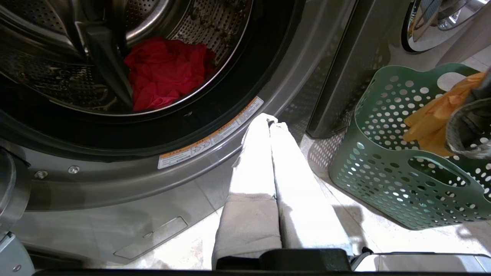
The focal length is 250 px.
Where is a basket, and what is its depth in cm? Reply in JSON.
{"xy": [383, 164], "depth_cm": 56.2}
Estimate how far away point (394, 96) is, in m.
0.70
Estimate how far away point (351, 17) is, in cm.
50.4
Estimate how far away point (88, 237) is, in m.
0.46
